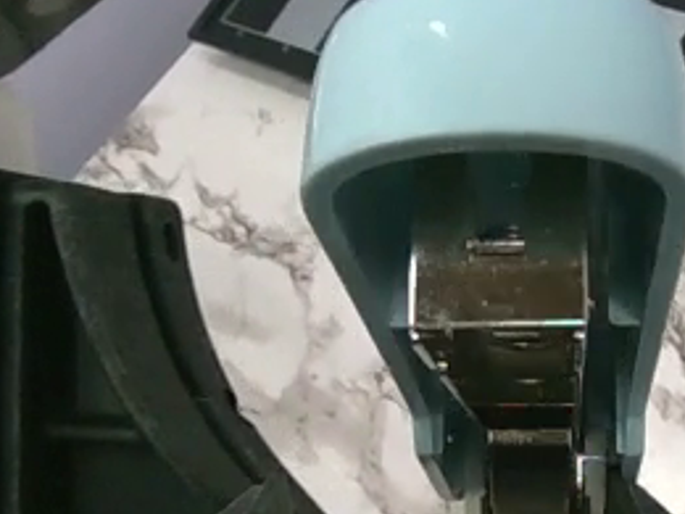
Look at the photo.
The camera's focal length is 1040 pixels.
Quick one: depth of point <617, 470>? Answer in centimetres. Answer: That's 14.8 centimetres.
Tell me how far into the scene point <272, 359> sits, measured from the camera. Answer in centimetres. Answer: 48.0 centimetres.
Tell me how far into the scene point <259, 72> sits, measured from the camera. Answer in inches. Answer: 22.9 inches or so.
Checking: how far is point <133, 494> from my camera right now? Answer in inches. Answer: Around 6.5 inches.
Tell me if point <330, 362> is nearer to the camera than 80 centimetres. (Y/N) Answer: Y
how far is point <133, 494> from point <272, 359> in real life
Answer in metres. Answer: Roughly 0.315 metres.
